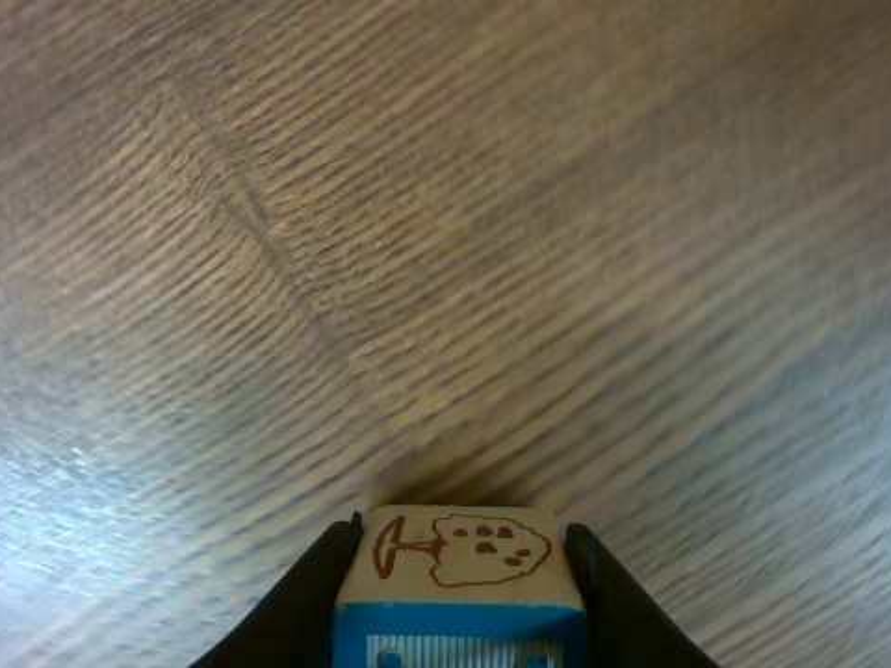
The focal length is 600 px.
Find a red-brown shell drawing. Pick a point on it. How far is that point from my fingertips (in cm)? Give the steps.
Where the fingertips would meet: pixel (460, 553), depth ~ 9.5 cm
Red-brown shell drawing: pixel (490, 550), depth ~ 8.3 cm
Forward = object depth - fingertip depth = 8.3 - 9.5 = -1.2 cm
Right of the fingertips ~ 0.4 cm
Down from the fingertips ~ -0.5 cm
Distance = sqrt(forward**2 + right**2 + down**2) = sqrt((-1.2)**2 + 0.4**2 + (-0.5)**2) = 1.4 cm
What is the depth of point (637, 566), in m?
0.102
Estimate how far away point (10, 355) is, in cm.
10.2
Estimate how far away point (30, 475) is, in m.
0.102
